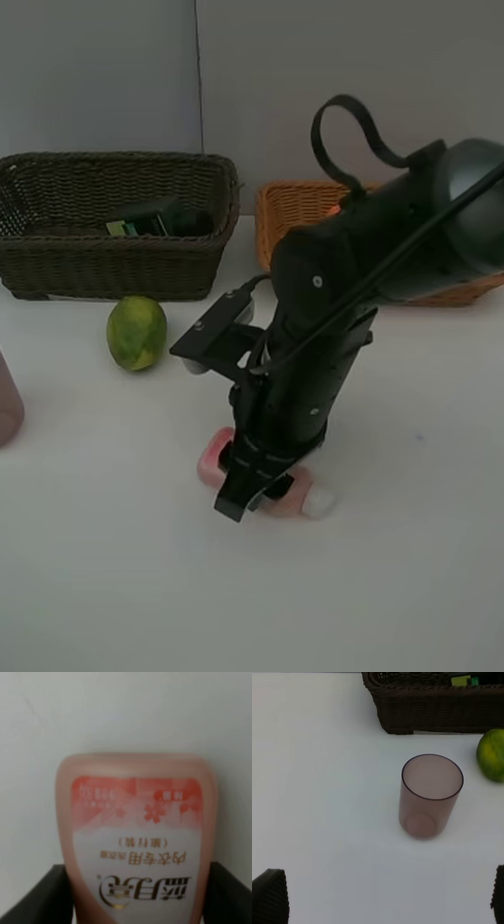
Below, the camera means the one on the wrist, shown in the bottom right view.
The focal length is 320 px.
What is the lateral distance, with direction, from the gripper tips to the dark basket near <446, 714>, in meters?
About 0.098 m right.
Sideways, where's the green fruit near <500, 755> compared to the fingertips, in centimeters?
I'd say 15.7 cm right.
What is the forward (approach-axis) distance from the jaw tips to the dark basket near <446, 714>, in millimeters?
396 mm.
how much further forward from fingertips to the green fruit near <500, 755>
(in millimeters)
Estimated 316 mm.
